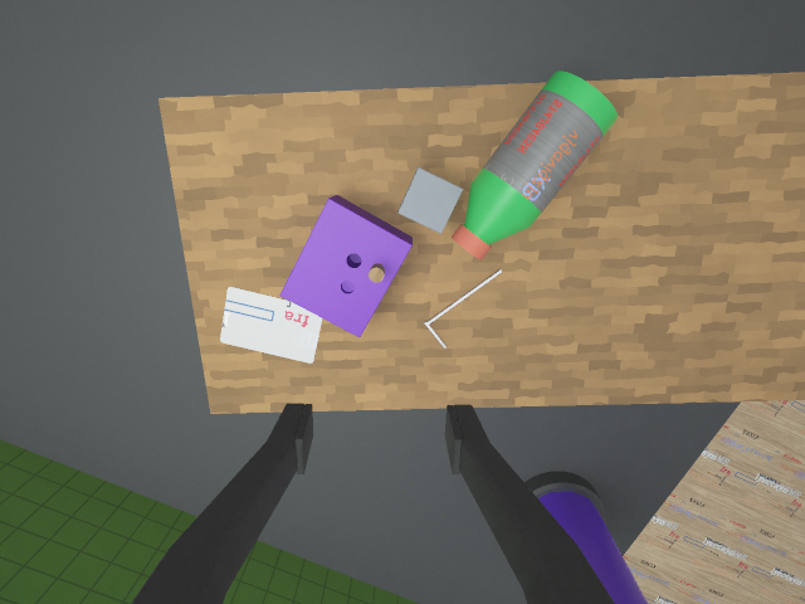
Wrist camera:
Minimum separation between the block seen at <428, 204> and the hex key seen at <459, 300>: 6 centimetres
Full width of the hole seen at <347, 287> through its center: 1 centimetre
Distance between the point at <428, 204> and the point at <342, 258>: 8 centimetres
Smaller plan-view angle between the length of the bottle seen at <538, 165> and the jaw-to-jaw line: 55 deg
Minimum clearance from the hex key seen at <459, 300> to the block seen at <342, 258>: 5 centimetres
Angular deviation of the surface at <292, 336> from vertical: 90 deg
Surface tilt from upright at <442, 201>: 90 deg
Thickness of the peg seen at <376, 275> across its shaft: 1 centimetre
